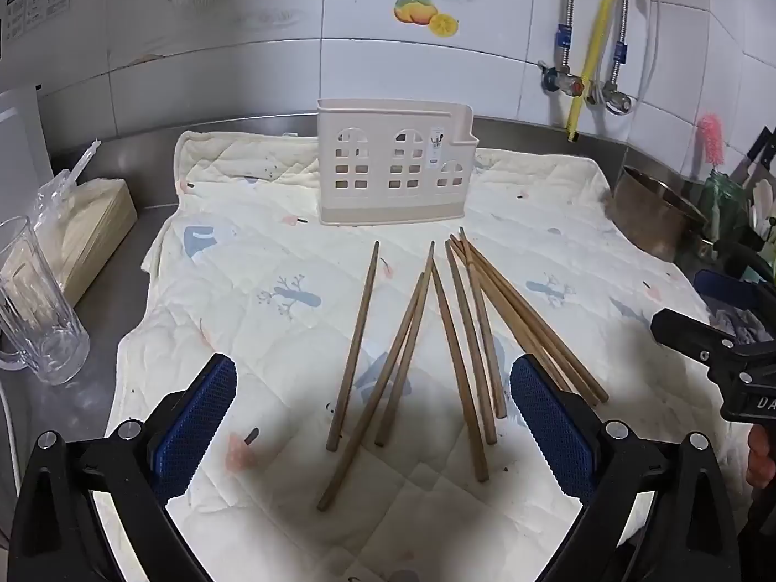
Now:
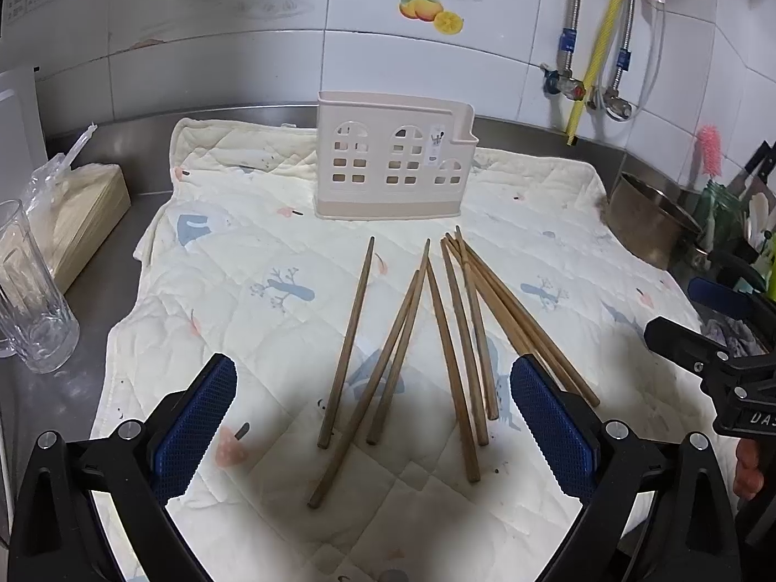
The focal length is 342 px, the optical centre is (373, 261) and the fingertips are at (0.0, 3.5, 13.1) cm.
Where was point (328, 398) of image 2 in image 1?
[336, 401]
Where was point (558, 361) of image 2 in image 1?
[566, 358]
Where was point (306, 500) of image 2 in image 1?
[315, 502]
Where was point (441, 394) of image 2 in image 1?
[448, 394]
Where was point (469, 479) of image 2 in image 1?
[478, 479]
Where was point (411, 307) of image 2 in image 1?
[417, 310]
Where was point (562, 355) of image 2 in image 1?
[569, 352]
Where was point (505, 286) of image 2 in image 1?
[510, 285]
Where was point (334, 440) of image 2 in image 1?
[343, 442]
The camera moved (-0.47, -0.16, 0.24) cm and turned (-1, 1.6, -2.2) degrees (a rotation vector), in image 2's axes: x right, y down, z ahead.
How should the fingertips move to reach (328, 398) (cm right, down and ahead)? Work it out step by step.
In image 1: (336, 401)
Lens distortion: small
With the camera's turn undone = (336, 401) rotated by (1, -1.6, 2.2) degrees = (321, 393)
Parallax in x = 321 - 328 = -7 px, too small to triangulate
Depth ≈ 22.1 cm
Right of the camera ≈ -3.1 cm
Down from the camera ≈ 9.4 cm
Offset = (right, down, depth) - fingertips = (-3.1, 9.4, 22.1) - (0.0, 3.5, 13.1) = (-3.1, 5.9, 9.0) cm
Between the fingers? no
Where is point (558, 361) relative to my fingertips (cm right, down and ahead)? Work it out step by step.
In image 1: (566, 358)
Lens distortion: too large to triangulate
Depth ≈ 25.7 cm
Right of the camera ≈ 16.0 cm
Down from the camera ≈ 8.7 cm
Offset = (right, down, depth) - fingertips = (16.0, 8.7, 25.7) - (0.0, 3.5, 13.1) = (16.0, 5.2, 12.6) cm
Between the fingers? no
